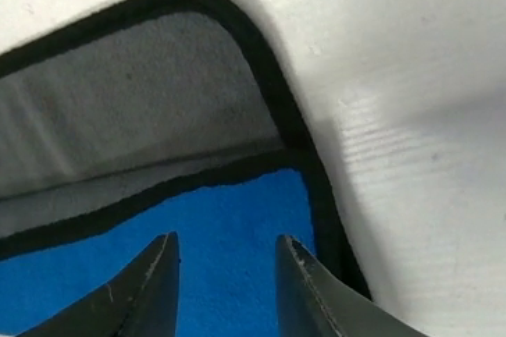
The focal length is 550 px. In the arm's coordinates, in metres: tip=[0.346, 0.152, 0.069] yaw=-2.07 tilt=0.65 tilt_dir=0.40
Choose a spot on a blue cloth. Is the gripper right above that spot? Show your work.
Blue cloth: pixel (227, 226)
Going straight down, the gripper lands at: (306, 171)
Error right in the image ≈ -0.031 m
Error up in the image ≈ -0.031 m
Image right, in the arm's axes = (cos(yaw), sin(yaw)) = (cos(-2.07), sin(-2.07)) = (-0.479, -0.878)
Image up, in the arm's axes = (-sin(yaw), cos(yaw)) = (0.878, -0.479)
Move = error right × image right + error up × image up = -0.031 × (-0.479, -0.878) + (-0.031) × (0.878, -0.479) = (-0.012, 0.042) m
Goal = tip + move = (0.346, 0.152) + (-0.012, 0.042) = (0.334, 0.194) m
Length of the move = √((-0.012)² + 0.042²) = 0.044 m
Lined up (within 0.02 m)? 0.044 ≥ 0.02, so no
